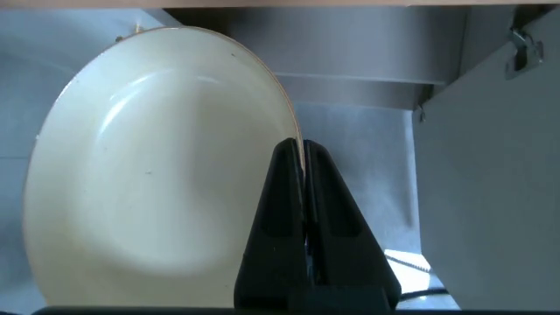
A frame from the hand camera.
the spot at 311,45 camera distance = 0.543 meters
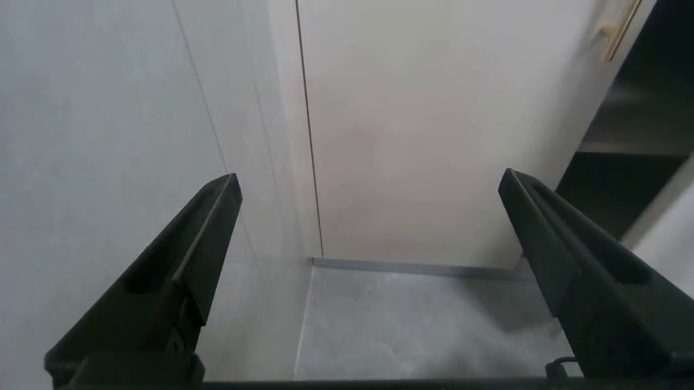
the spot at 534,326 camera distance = 0.760 meters
